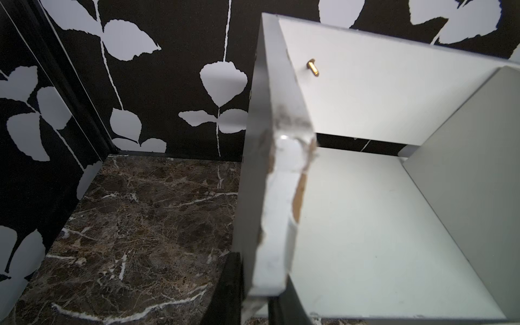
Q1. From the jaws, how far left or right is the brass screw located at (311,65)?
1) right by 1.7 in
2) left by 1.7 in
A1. 1

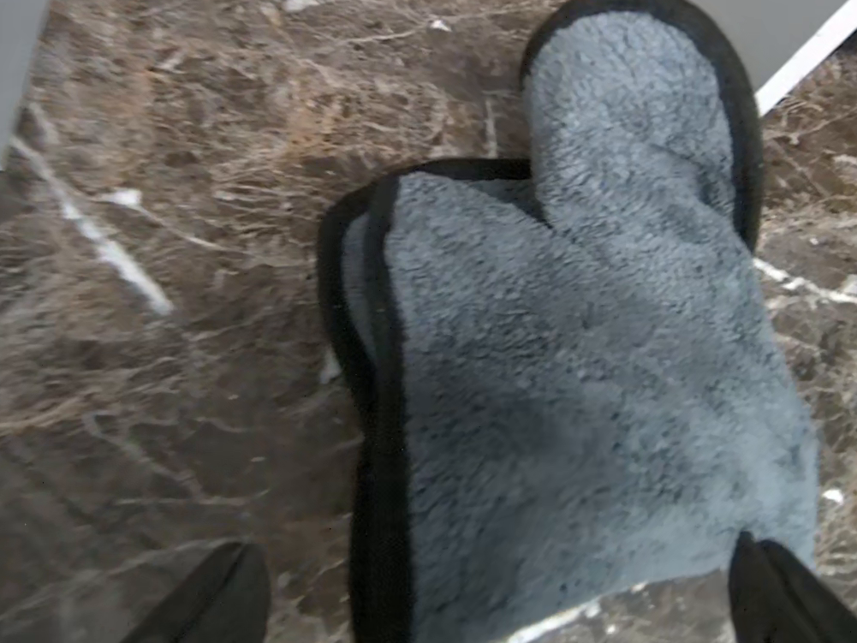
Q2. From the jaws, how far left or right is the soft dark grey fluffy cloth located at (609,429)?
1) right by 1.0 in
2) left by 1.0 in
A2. 1

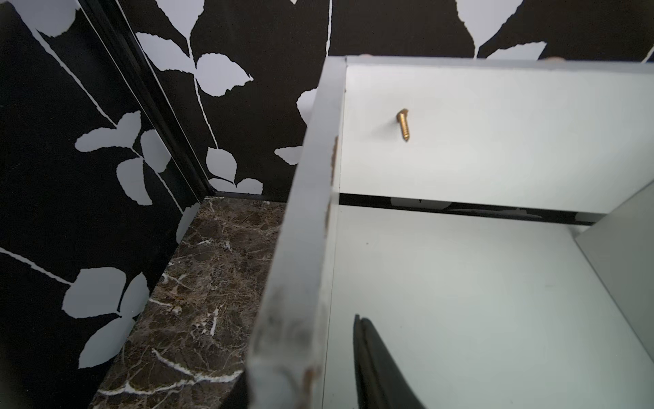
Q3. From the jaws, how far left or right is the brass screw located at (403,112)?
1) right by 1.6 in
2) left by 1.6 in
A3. 1

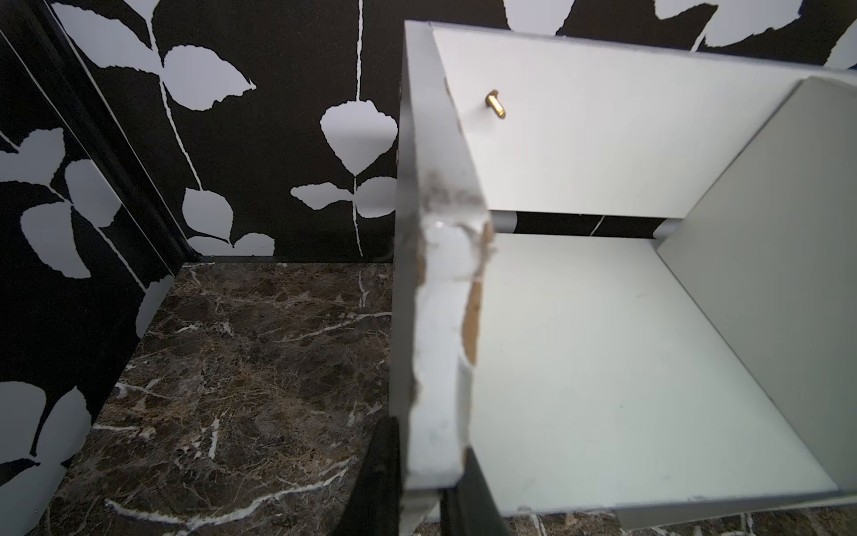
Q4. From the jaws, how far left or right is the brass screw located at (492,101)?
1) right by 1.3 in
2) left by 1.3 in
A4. 1

